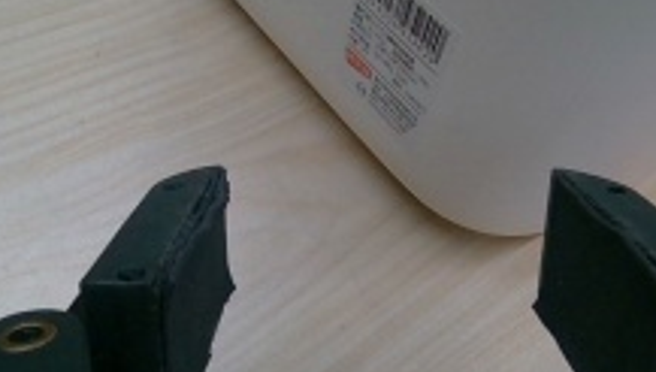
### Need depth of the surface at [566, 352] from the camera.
9.3cm

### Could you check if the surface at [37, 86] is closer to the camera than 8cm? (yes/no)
no

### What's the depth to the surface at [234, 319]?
15.5cm

